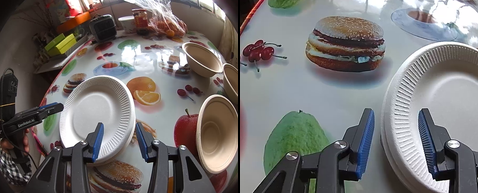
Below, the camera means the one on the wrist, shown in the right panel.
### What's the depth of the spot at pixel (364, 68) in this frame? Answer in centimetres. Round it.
18 centimetres

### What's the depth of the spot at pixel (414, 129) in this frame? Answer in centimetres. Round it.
14 centimetres

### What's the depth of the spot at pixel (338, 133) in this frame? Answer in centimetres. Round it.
15 centimetres

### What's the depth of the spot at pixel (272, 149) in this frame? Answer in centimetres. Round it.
14 centimetres

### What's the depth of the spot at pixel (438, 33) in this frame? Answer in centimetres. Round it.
21 centimetres

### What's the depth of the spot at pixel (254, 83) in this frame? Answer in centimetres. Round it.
16 centimetres

